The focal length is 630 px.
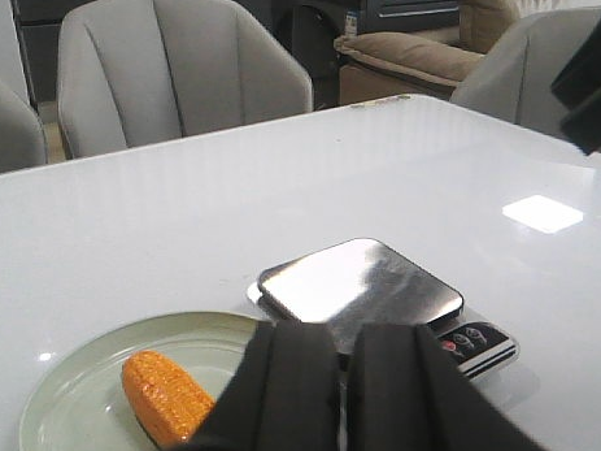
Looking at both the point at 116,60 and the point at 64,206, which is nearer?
the point at 64,206

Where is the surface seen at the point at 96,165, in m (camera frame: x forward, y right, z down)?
(0.894, -0.277, -0.082)

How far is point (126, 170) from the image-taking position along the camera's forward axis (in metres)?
0.876

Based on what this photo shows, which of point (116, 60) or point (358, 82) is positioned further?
point (358, 82)

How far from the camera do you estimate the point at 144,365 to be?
0.453 m

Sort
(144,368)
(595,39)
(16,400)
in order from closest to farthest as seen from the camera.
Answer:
(595,39)
(144,368)
(16,400)

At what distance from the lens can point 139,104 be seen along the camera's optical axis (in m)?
1.247

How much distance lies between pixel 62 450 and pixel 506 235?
49.4cm

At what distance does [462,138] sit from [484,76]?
0.225 meters

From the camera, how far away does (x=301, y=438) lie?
0.081 meters

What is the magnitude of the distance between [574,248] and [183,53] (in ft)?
2.904

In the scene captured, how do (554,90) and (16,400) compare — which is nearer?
(554,90)

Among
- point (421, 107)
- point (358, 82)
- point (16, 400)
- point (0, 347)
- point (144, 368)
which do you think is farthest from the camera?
point (358, 82)

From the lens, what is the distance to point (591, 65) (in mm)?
330

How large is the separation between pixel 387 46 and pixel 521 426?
169.0cm

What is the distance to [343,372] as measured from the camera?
1.466 feet

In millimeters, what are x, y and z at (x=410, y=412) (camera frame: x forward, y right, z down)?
(88, 15, 26)

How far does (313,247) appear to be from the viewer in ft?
2.253

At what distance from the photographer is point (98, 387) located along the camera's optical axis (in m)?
0.481

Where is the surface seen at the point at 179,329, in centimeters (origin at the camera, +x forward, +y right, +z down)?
(53.2, -9.8, 8.5)

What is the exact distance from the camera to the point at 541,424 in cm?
45.7

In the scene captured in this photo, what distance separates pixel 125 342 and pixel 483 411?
1.533 ft

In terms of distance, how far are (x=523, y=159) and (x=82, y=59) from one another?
77.8cm
